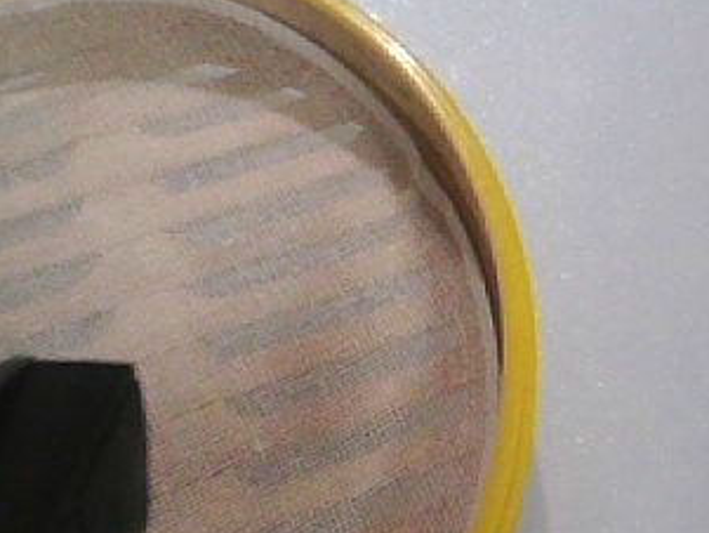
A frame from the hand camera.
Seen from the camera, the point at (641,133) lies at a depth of 0.327 m.
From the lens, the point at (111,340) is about 0.302 m away.
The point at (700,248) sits 0.313 m from the camera.
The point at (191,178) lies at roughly 0.312 m from the camera.
